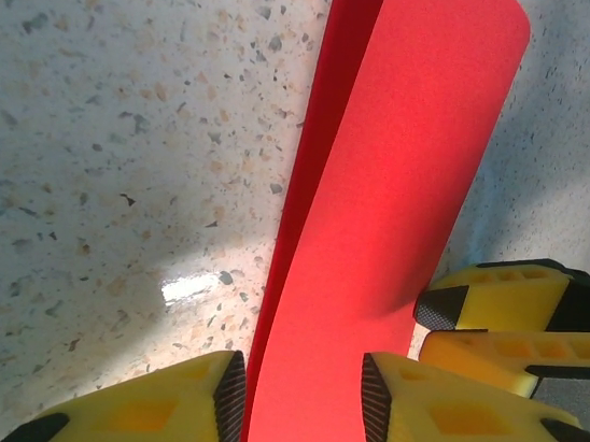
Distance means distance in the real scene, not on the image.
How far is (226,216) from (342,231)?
0.147 ft

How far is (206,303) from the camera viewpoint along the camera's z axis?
106 mm

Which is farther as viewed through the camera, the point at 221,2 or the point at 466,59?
the point at 466,59

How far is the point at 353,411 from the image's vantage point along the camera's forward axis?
0.178 metres

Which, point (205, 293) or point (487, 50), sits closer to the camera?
point (205, 293)

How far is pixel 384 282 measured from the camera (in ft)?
0.528

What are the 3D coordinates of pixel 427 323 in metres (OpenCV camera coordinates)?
(0.061, 0.047, 0.190)

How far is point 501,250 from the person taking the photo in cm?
24.3

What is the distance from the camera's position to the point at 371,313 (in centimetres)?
16.3

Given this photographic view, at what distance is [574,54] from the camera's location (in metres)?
0.222

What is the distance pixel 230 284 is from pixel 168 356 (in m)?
0.023

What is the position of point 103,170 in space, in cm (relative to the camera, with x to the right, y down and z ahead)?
(-3.6, -1.0, 7.9)

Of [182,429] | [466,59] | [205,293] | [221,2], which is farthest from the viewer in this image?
[466,59]

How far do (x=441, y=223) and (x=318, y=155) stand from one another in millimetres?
85

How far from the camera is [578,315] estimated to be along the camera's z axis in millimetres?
180

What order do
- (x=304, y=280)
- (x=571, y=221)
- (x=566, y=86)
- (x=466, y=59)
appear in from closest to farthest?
1. (x=304, y=280)
2. (x=466, y=59)
3. (x=566, y=86)
4. (x=571, y=221)

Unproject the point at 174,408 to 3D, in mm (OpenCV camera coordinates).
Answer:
(-19, 30, 67)

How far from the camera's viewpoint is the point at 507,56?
169 mm

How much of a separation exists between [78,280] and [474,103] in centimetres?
15.0

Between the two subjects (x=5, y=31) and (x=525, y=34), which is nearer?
(x=5, y=31)

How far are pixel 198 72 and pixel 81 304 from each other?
0.174 ft

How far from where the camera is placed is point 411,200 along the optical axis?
15.5cm
